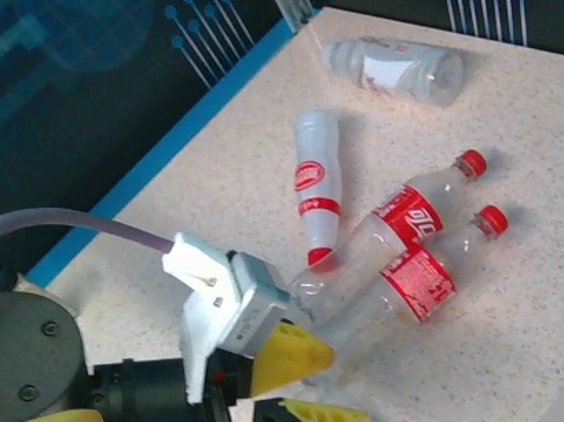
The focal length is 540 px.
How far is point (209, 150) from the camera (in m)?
0.777
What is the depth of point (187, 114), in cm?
86.1
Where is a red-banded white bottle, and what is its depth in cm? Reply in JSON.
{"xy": [315, 184], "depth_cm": 59.8}
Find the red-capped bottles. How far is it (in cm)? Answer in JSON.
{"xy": [417, 216], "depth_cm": 52.4}
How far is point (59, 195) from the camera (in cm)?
76.8
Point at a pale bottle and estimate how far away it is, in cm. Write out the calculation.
Position in the image: (394, 65)
Edge pixels: (388, 92), (399, 40)
Size in the image = sqrt((399 - 388)^2 + (92 - 40)^2) = 53 px
True size ≈ 6.6 cm
Depth = focal length * true size / size in the image = 540 * 6.6 / 53 = 67.2 cm
